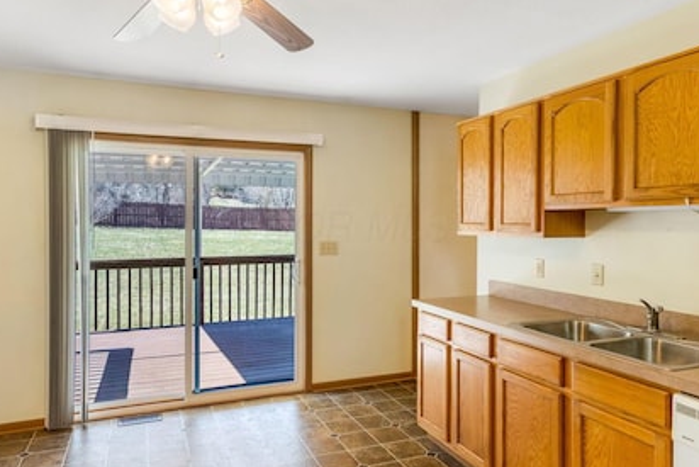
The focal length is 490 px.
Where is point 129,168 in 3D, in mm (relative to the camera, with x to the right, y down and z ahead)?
(-1631, -479, 3619)

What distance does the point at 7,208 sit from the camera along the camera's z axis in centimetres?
325

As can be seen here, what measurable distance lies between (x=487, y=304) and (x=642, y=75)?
5.05 ft

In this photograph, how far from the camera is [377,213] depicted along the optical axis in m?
4.36

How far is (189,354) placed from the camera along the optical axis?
12.4ft

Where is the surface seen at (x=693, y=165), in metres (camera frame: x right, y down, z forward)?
(1.35, -0.27, 1.96)

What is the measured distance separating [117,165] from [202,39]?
137cm

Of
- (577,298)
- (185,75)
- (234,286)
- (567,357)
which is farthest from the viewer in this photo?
(234,286)

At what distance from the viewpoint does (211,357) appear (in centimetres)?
456

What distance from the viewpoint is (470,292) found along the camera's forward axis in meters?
4.90

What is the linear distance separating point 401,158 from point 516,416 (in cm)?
256

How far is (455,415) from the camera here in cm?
288

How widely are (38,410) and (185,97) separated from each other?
7.98 ft

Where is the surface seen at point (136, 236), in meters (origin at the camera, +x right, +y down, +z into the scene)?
(-1.62, 0.02, 3.73)

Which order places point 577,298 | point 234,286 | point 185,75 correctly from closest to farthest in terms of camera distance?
1. point 577,298
2. point 185,75
3. point 234,286

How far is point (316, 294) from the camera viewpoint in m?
4.15

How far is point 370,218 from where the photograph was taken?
14.2ft

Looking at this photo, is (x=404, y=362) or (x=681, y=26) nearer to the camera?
(x=681, y=26)

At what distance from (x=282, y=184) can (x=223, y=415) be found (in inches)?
73.0

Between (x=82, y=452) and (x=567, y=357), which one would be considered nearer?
(x=567, y=357)

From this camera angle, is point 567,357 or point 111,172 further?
point 111,172

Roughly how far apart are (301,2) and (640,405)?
7.08 ft

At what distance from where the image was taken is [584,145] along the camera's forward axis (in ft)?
8.02
